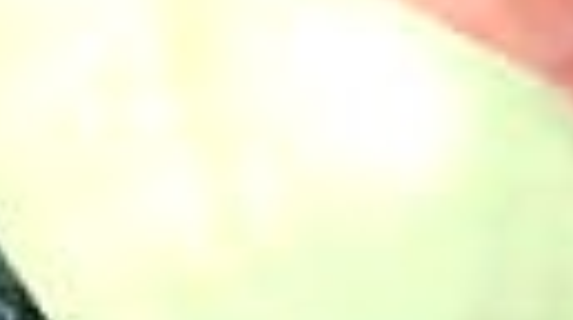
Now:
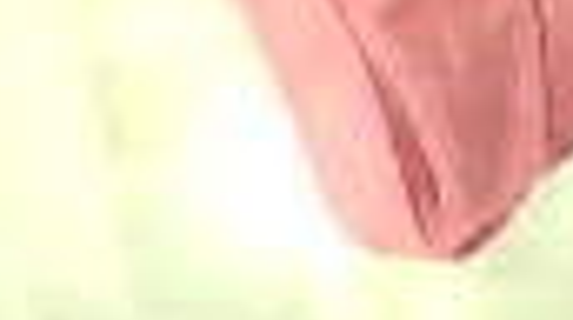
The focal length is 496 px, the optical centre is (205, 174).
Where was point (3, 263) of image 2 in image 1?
out of view
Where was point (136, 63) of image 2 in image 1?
out of view
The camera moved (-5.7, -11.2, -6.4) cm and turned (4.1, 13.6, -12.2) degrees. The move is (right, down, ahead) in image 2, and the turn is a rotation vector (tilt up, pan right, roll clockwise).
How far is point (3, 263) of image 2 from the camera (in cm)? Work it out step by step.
Same point in image 1: out of view, so can't triangulate
Estimated depth ≈ 31.5 cm
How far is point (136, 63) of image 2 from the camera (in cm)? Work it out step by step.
Same point in image 1: out of view, so can't triangulate
Estimated depth ≈ 23.4 cm
